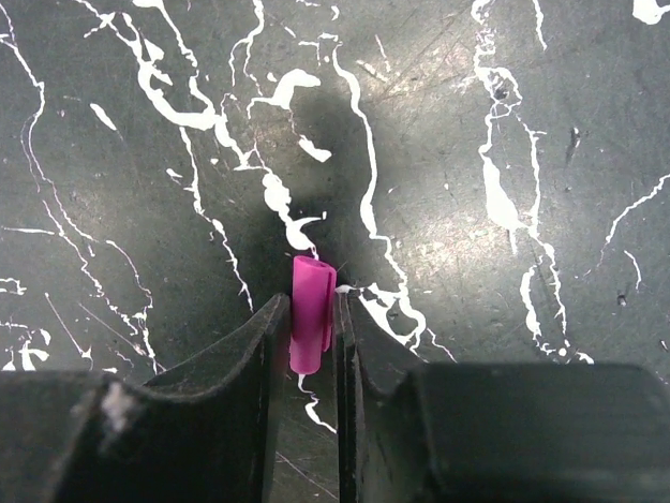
- point (x=525, y=20) camera depth (millimeters): 127
- point (x=214, y=106) camera depth (millimeters): 135
- point (x=327, y=316) camera depth (millimeters): 149
- point (x=628, y=262) camera depth (millimeters): 148
